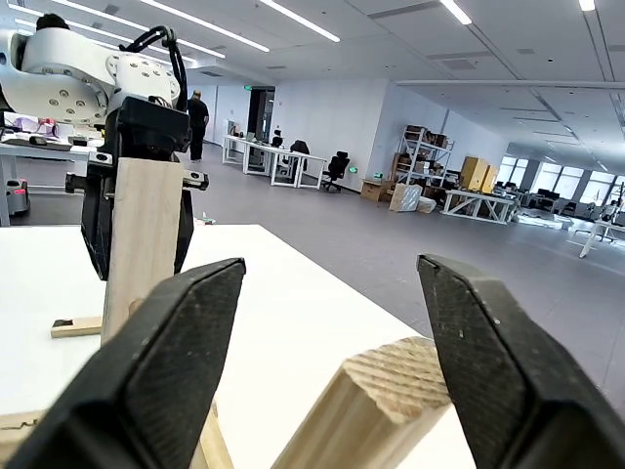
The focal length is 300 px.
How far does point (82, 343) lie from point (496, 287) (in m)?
0.45

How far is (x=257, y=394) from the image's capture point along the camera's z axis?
1.091 feet

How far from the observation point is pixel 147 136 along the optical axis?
0.21 meters

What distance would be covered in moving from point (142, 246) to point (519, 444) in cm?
21.5

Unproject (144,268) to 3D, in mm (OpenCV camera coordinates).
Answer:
(-121, 13, 200)

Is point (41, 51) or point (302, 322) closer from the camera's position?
point (41, 51)

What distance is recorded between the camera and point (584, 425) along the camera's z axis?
0.150ft

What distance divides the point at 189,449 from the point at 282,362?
1.081 feet

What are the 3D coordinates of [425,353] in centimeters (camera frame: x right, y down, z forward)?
(3.5, 3.6, 10.2)

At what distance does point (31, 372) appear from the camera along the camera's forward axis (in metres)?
0.30

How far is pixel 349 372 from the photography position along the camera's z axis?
0.295 feet

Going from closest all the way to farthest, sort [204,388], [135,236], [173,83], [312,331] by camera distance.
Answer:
1. [204,388]
2. [135,236]
3. [173,83]
4. [312,331]

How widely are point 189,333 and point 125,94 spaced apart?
272 mm

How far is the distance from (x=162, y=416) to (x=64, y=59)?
0.30 meters

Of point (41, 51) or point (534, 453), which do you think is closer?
point (534, 453)

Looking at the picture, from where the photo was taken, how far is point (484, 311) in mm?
63

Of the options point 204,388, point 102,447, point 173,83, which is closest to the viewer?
point 102,447

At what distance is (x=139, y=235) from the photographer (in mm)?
195

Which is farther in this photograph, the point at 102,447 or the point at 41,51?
the point at 41,51

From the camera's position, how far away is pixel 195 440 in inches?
2.89

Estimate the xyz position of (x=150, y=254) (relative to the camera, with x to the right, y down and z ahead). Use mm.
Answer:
(-117, 4, 201)

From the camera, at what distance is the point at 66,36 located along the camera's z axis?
235mm
